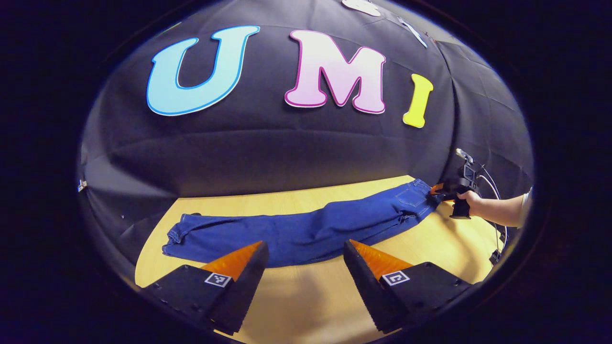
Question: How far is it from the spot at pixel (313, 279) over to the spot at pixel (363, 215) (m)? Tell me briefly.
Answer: Going straight from the spot at pixel (313, 279) to the spot at pixel (363, 215) covers 0.239 metres.

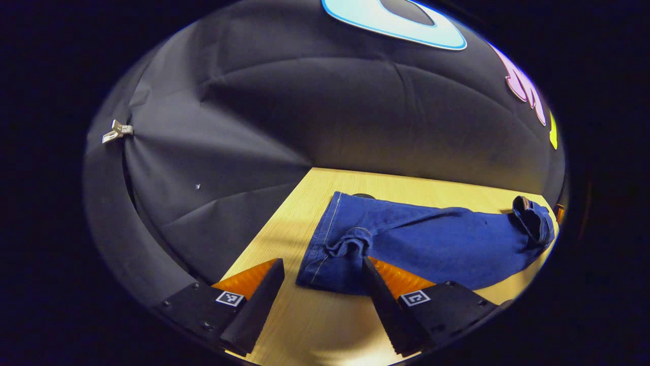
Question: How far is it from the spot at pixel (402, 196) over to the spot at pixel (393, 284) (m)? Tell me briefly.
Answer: Going straight from the spot at pixel (402, 196) to the spot at pixel (393, 284) covers 0.250 metres.

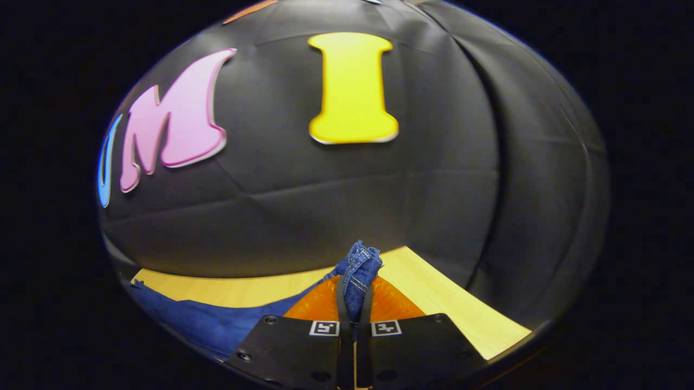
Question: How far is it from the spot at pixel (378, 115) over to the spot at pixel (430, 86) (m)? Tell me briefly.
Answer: Going straight from the spot at pixel (378, 115) to the spot at pixel (430, 86) covers 0.195 metres.

